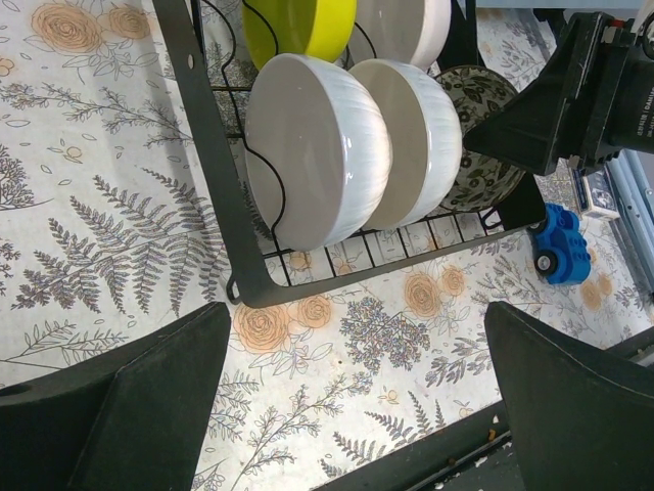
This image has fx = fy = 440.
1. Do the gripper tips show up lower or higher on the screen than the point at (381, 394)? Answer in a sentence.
The gripper tips are higher in the frame.
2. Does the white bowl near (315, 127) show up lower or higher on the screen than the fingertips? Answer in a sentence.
The white bowl near (315, 127) is higher in the shot.
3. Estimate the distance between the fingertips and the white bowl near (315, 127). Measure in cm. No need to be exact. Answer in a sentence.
From the fingertips, the distance to the white bowl near (315, 127) comes to 13 cm.
